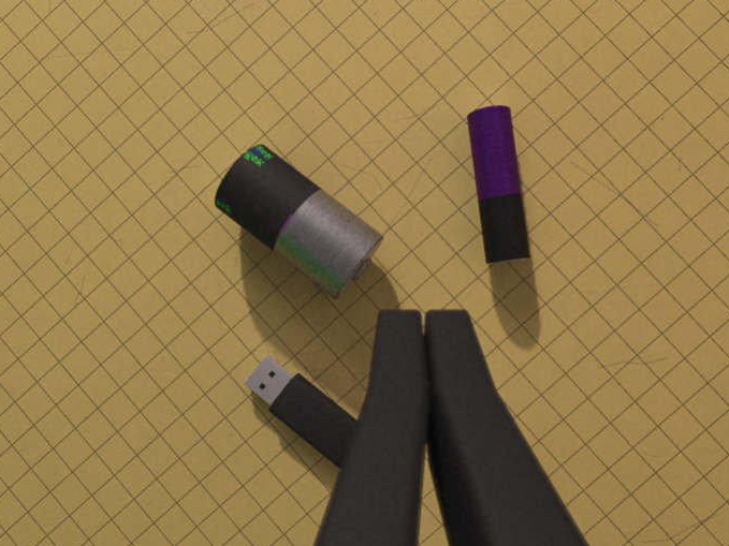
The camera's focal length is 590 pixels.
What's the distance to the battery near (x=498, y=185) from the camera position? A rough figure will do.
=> It's 19 cm away.
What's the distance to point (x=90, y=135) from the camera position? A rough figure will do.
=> It's 21 cm away.
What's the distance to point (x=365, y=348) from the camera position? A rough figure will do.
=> It's 20 cm away.
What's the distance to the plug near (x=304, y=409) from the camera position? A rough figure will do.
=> It's 19 cm away.
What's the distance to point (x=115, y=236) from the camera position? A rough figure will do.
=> It's 21 cm away.
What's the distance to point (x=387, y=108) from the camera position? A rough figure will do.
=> It's 20 cm away.
